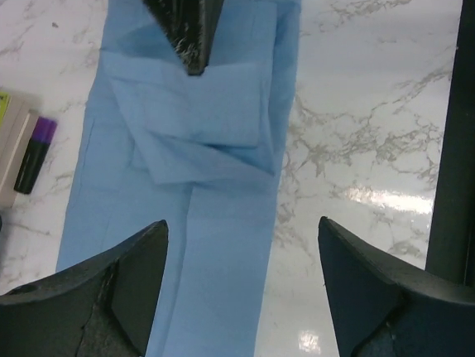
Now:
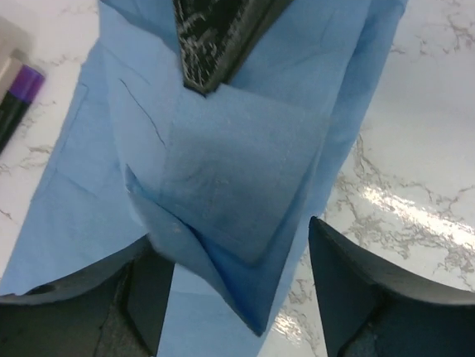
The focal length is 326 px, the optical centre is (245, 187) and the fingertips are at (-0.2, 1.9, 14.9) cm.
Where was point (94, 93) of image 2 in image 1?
[99, 119]
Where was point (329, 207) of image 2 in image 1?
[289, 148]
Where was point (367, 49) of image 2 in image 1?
[284, 38]
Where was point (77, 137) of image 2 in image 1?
[93, 154]
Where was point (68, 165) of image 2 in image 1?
[90, 177]
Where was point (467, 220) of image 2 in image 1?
[381, 127]
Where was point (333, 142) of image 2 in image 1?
[278, 102]
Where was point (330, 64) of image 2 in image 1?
[262, 52]
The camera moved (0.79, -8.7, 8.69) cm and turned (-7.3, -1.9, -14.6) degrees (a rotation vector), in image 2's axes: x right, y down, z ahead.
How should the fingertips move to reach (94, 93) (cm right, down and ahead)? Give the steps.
In image 1: (99, 119)
Lens distortion: small
With the camera's turn undone = (99, 119) rotated by (7.3, 1.9, 14.6) degrees = (134, 41)
Shift in y = 41 - 93 = -52 px
Pixels from centre = 41 - 187 = -146 px
Depth = (focal length · move down - pixels from centre · move ahead) / shift = (326 · (-8.7) - (-146) · 8.69) / (-52) = (-2836.2 - (-1268.74)) / (-52) = -1567.46 / (-52) = 30.1 cm
Right of the camera = (x - centre x) · depth / focal length = (94 - 245) · 30.1 / 326 = -13.9 cm
Down from the camera = (y - centre y) · depth / focal length = (93 - 187) · 30.1 / 326 = -8.7 cm
Offset = (right, down, depth) - fingertips = (-13.9, -8.7, 30.1) - (-0.2, 1.9, 14.9) = (-13.7, -10.6, 15.2) cm
If I closed now, would that point be between the fingertips? no
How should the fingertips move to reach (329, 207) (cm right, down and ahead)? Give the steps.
In image 1: (289, 148)
Lens distortion: small
With the camera's turn undone = (289, 148) rotated by (7.3, 1.9, 14.6) degrees = (315, 119)
Shift in y = 119 - 207 = -88 px
Pixels from centre = 119 - 187 = -68 px
Depth = (focal length · move down - pixels from centre · move ahead) / shift = (326 · (-8.7) - (-68) · 8.69) / (-88) = (-2836.2 - (-590.92)) / (-88) = -2245.28 / (-88) = 25.5 cm
Right of the camera = (x - centre x) · depth / focal length = (329 - 245) · 25.5 / 326 = 6.6 cm
Down from the camera = (y - centre y) · depth / focal length = (207 - 187) · 25.5 / 326 = 1.6 cm
Offset = (right, down, depth) - fingertips = (6.6, 1.6, 25.5) - (-0.2, 1.9, 14.9) = (6.8, -0.3, 10.6) cm
If I closed now, would that point be between the fingertips? no
